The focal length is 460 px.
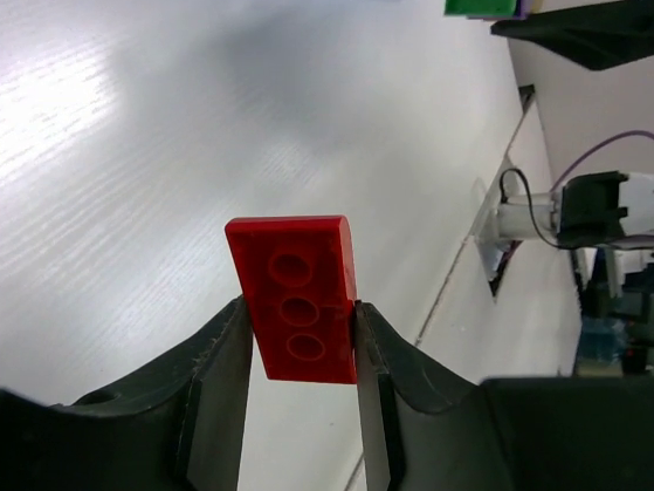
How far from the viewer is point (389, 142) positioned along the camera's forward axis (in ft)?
1.486

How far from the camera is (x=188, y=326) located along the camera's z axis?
0.893 feet

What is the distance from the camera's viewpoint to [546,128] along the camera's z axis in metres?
0.857

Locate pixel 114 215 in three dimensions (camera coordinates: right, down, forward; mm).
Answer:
(-111, -16, 238)

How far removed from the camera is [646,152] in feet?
2.628

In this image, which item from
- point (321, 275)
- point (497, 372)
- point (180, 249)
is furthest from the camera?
point (497, 372)

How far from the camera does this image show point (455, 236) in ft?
1.879

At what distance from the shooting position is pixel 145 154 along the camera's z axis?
0.828 ft

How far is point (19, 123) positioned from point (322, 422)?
28.8 centimetres

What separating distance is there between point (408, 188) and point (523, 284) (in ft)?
1.326

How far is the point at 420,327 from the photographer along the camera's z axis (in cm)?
49.6

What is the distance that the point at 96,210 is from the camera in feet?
0.758

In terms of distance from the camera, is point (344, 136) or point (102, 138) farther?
point (344, 136)

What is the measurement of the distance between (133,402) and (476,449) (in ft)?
0.171

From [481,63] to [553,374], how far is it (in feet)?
2.095

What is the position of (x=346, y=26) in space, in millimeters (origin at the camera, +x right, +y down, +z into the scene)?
(17, -191, 402)

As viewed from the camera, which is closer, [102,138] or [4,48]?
[4,48]

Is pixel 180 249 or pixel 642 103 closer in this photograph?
pixel 180 249

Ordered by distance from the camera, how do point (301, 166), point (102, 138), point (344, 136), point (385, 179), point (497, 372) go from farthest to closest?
point (497, 372) → point (385, 179) → point (344, 136) → point (301, 166) → point (102, 138)

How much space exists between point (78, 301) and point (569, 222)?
1.854 feet

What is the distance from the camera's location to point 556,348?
3.122ft

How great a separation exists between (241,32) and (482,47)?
47.3 cm

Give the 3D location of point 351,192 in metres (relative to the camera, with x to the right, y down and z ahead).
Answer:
(0.021, -0.046, 0.404)
